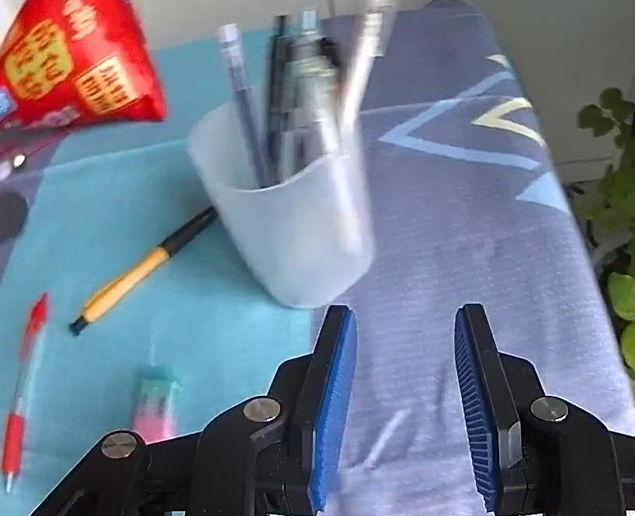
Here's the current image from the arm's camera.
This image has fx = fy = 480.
How far is pixel (340, 514) from where the picture was taken? Tell me briefly.
About 0.191 metres from the camera.
Where along the depth axis is pixel (501, 368), counting from the camera? Answer in a sentence.
It's 0.086 metres away.
At which pixel can you see the cup, and how far away, in meters?
(288, 207), 0.193 metres
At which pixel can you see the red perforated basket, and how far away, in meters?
I can't see the red perforated basket here.
